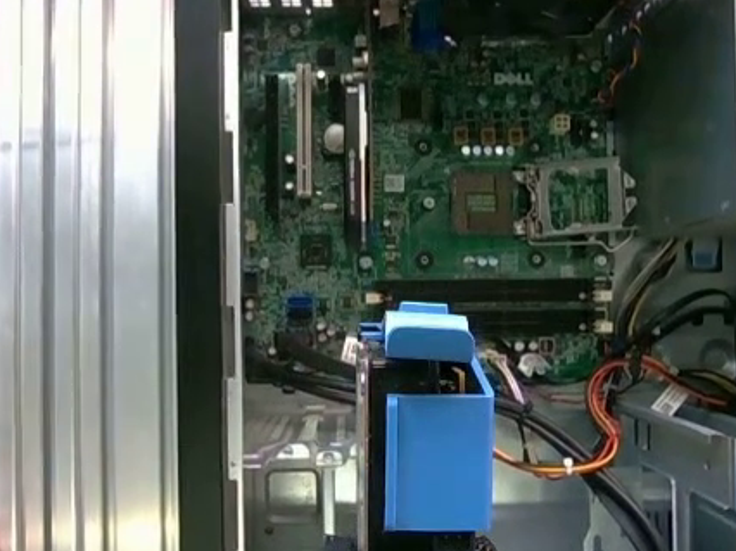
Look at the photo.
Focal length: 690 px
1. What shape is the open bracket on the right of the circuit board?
a rectangular frame
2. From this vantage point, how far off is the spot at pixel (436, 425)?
4.9 inches
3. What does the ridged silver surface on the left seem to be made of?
metal
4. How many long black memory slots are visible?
two
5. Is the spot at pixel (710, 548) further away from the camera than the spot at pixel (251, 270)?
no
